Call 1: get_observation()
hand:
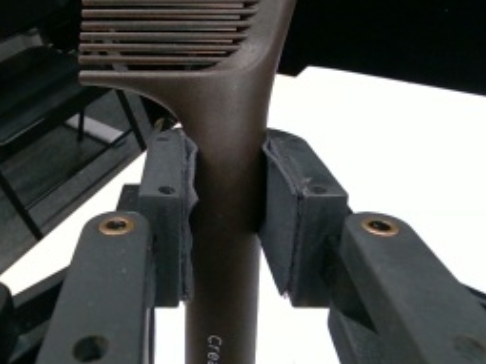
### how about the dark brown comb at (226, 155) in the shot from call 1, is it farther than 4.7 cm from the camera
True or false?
True

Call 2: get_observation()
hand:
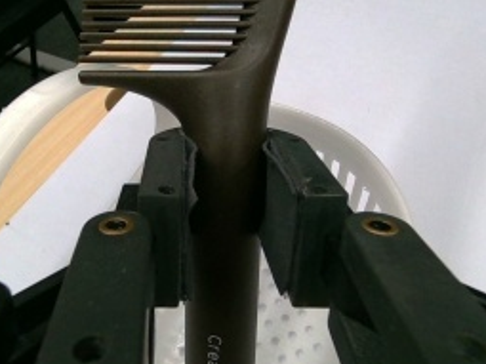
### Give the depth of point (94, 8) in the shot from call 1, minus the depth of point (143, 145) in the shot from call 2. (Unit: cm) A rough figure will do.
-18 cm

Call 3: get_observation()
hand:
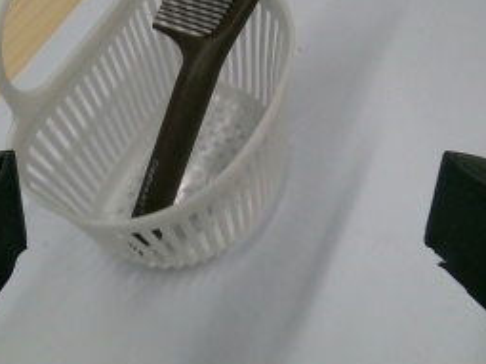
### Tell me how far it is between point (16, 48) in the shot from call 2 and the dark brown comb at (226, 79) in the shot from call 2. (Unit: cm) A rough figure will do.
Approximately 174 cm

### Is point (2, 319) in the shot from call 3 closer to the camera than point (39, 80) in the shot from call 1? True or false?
True

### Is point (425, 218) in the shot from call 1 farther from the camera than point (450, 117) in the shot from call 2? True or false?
True

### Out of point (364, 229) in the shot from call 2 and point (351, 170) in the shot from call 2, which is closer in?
Point (364, 229) in the shot from call 2

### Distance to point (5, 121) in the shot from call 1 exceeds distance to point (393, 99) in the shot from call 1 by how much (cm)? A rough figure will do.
Approximately 48 cm

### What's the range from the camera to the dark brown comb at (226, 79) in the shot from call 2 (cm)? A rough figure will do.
Approximately 9 cm

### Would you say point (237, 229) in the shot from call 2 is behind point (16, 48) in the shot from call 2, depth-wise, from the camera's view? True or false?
False

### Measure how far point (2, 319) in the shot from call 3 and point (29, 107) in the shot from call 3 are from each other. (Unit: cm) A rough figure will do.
Approximately 13 cm

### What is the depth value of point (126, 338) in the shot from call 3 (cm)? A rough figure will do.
Approximately 21 cm

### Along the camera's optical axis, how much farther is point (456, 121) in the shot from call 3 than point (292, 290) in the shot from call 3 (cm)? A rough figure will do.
Approximately 4 cm

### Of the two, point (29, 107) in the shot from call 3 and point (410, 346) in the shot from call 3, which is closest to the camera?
Point (29, 107) in the shot from call 3

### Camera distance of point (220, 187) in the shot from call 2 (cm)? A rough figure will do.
Approximately 10 cm

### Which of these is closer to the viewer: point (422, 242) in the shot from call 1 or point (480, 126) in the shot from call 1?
Point (422, 242) in the shot from call 1

